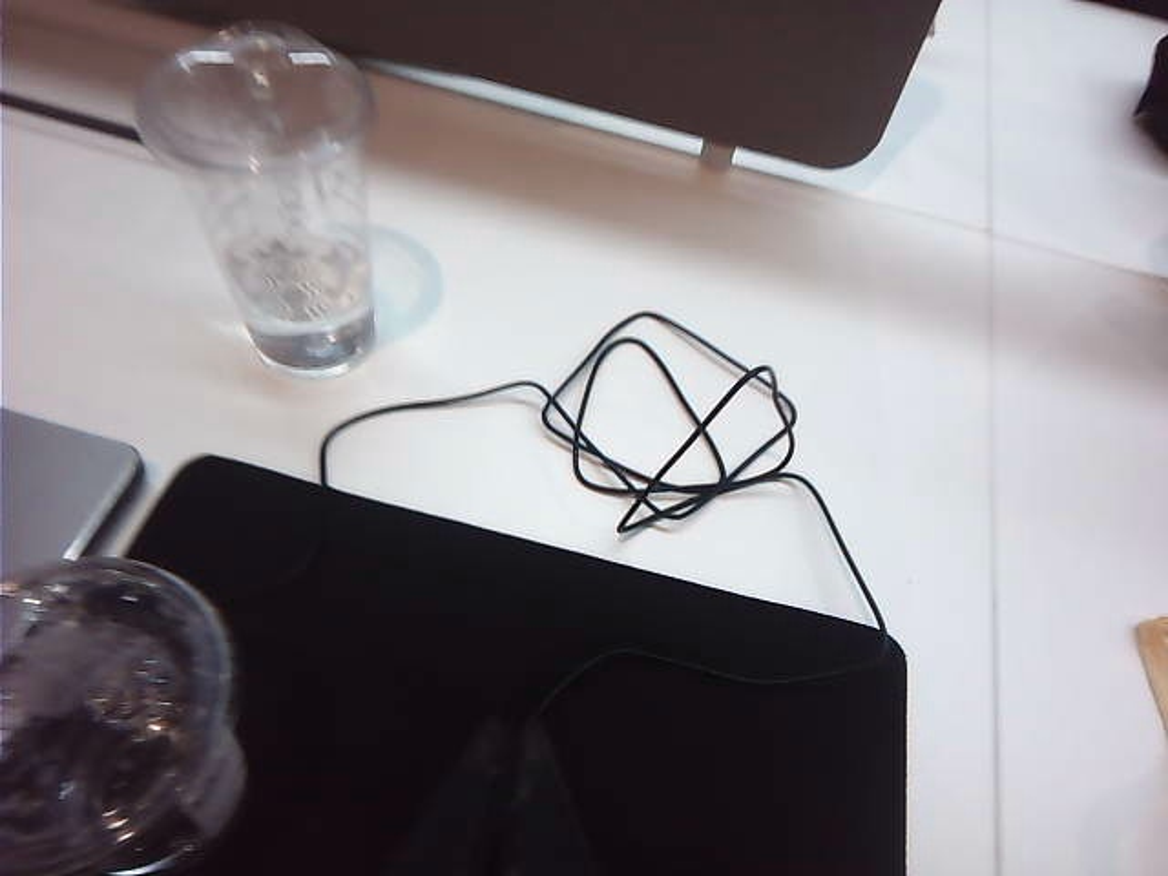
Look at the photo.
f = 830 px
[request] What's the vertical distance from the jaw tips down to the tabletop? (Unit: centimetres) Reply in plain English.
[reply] The tool tip's height over the tabletop is 26.3 centimetres.
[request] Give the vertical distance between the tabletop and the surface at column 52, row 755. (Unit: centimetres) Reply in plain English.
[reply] The surface at column 52, row 755 is 10.9 centimetres above the tabletop.
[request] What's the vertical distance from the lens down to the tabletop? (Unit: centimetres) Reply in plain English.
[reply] The lens's height over the tabletop is 36.3 centimetres.
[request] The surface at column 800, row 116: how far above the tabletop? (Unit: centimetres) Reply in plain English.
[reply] Measured up from the tabletop, the surface at column 800, row 116 is at 6.4 centimetres.
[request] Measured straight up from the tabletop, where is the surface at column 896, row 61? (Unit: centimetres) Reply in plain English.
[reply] Measured up from the tabletop, the surface at column 896, row 61 is at 11.4 centimetres.
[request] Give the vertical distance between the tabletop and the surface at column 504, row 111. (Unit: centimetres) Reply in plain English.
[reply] Measured up from the tabletop, the surface at column 504, row 111 is at 0.0 centimetres.
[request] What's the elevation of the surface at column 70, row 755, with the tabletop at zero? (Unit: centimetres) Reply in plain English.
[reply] Measured up from the tabletop, the surface at column 70, row 755 is at 10.9 centimetres.
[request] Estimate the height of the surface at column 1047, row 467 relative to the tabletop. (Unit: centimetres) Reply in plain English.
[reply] Relative to the tabletop, the height of the surface at column 1047, row 467 is 0.0 centimetres.
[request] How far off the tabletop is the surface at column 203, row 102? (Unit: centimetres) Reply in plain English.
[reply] The surface at column 203, row 102 is 14.7 centimetres above the tabletop.
